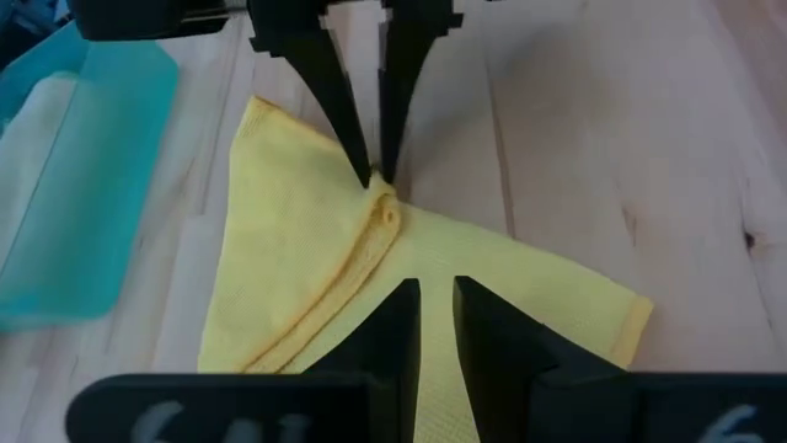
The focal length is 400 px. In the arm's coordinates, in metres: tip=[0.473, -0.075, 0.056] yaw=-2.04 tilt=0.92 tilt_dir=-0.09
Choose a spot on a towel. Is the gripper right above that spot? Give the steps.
Towel: at (326, 241)
Spot straight below the gripper: (487, 334)
Error right in the picture ≈ -0.076 m
Error up in the picture ≈ 0.052 m
Picture right, in the arm's axes = (cos(yaw), sin(yaw)) = (cos(-2.04), sin(-2.04)) = (-0.452, -0.892)
Picture up, in the arm's axes = (-sin(yaw), cos(yaw)) = (0.892, -0.452)
Move = error right * picture right + error up * picture up = -0.076 * (-0.452, -0.892) + 0.052 * (0.892, -0.452) = (0.081, 0.044) m
New position = tip + move = (0.473, -0.075) + (0.081, 0.044) = (0.554, -0.031) m
Distance to move = sqrt(0.081^2 + 0.044^2) = 0.092 m
Lined up (within 0.02 m)? 0.092 >= 0.02, so no
